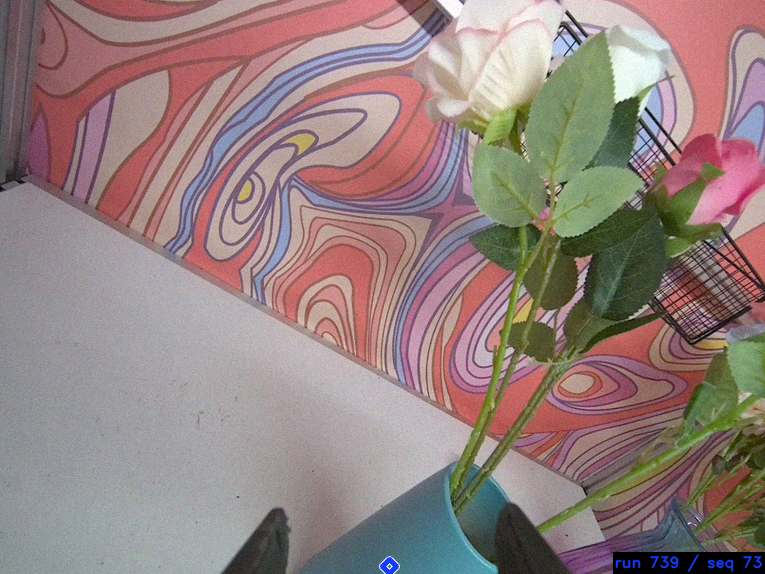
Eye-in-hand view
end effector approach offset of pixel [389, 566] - 0.093 m
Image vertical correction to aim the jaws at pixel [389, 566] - Down
